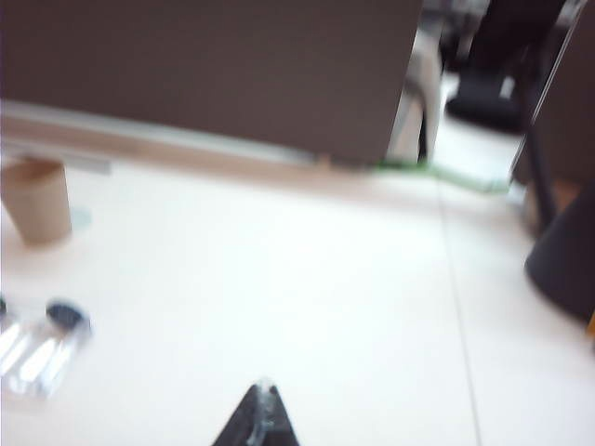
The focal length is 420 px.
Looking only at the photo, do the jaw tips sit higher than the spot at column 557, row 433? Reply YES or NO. YES
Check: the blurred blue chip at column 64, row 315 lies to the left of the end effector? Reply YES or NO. YES
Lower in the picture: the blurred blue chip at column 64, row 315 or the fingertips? the fingertips
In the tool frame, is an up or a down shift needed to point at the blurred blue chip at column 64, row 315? down
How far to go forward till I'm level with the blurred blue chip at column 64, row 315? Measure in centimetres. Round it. 22 centimetres
